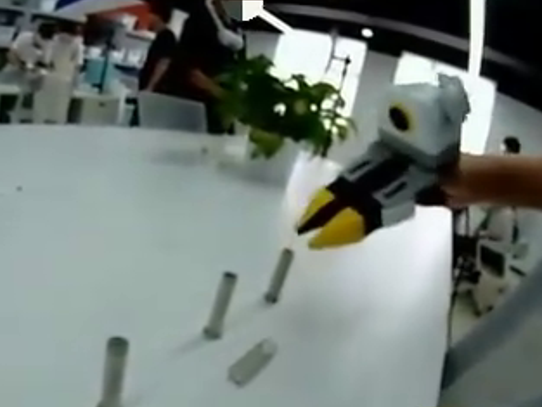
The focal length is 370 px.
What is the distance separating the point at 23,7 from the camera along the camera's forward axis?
11.249ft

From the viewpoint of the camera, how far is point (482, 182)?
32.9cm

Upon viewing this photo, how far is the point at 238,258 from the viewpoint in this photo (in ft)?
1.470

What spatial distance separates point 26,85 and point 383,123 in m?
2.781

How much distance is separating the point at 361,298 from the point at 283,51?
5652 mm

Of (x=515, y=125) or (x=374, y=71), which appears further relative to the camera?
(x=374, y=71)

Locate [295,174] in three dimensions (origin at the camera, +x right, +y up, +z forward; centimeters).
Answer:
(8.2, 9.9, 123.5)

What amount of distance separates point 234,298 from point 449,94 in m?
0.278

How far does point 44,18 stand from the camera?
3690 millimetres

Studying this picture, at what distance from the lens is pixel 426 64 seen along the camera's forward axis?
4.680 metres

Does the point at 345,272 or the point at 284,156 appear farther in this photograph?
the point at 284,156

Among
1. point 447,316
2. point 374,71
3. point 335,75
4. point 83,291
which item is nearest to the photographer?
point 83,291

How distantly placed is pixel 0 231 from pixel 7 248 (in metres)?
0.046

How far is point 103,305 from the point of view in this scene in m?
0.275

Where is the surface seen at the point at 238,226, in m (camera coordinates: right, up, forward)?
(-0.051, -0.035, 0.565)

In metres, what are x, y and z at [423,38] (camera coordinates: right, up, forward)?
(2.209, 2.317, 4.498)

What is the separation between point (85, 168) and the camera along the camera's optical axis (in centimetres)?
64.3

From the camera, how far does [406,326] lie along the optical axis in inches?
15.94

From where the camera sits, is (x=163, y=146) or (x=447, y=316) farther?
(x=163, y=146)

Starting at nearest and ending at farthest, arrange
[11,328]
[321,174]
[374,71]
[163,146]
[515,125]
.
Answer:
[11,328] < [163,146] < [321,174] < [515,125] < [374,71]

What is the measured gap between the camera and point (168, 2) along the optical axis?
4911mm

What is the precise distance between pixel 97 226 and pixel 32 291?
173 millimetres
